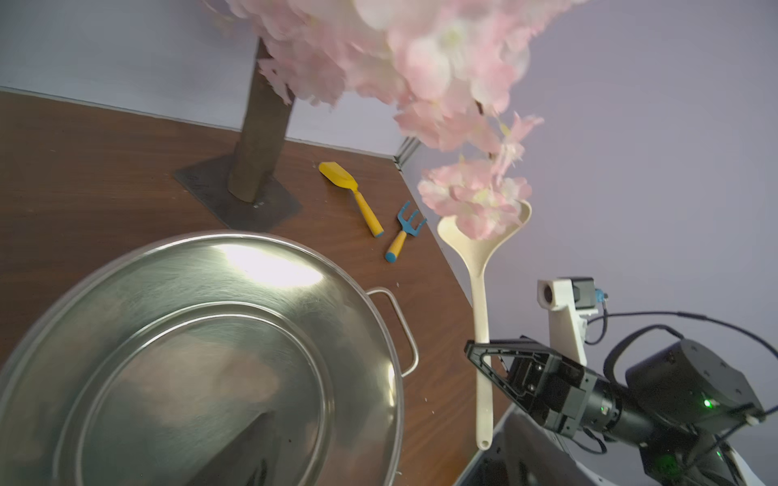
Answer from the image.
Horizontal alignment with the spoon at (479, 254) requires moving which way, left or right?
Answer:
Right, no doubt.
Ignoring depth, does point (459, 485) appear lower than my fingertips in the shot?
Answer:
Yes.
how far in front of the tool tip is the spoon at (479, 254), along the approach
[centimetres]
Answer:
22.1 cm or so.
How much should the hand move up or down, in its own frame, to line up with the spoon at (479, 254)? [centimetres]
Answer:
You'd move 5.4 cm down.
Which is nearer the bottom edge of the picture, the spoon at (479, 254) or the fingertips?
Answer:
The fingertips are closer to the bottom edge than the spoon at (479, 254).
